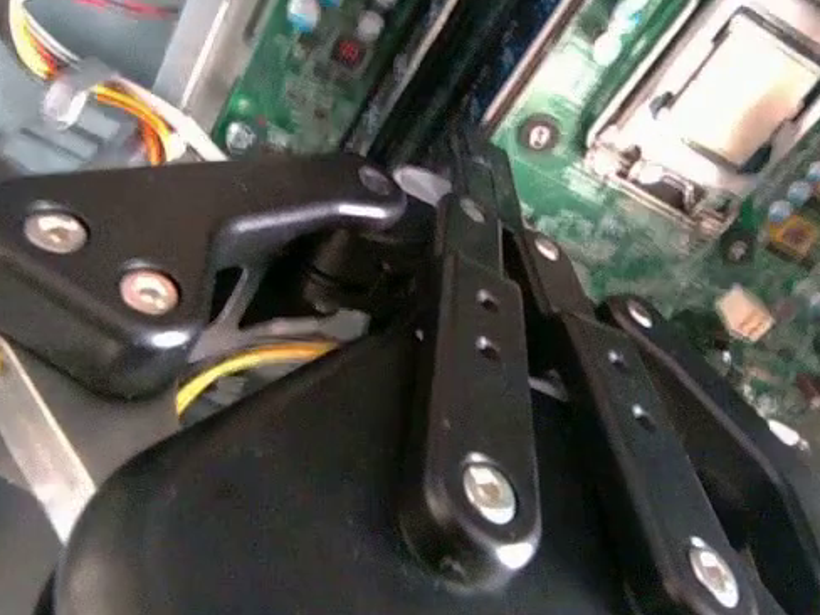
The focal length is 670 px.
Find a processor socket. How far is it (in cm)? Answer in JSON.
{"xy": [765, 59], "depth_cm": 17.2}
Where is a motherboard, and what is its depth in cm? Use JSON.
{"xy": [725, 123], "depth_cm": 18.2}
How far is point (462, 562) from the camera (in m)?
0.061
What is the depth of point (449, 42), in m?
0.171
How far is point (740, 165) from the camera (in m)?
0.189
